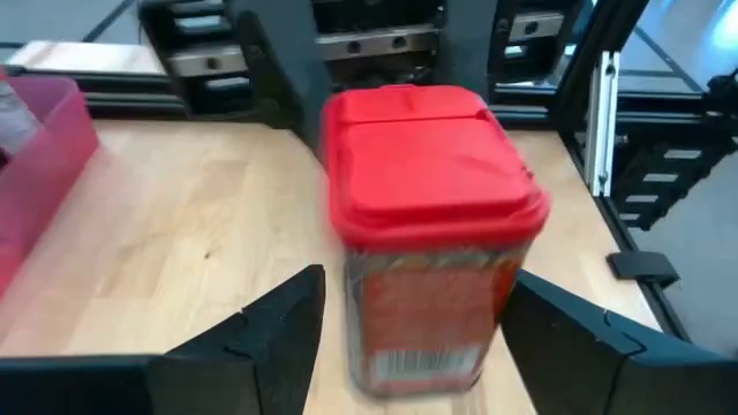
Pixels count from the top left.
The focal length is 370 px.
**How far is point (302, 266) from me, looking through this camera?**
32.6 centimetres

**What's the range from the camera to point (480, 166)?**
7.3 centimetres

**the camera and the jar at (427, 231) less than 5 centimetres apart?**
no

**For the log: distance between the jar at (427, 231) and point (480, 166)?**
1.7 centimetres

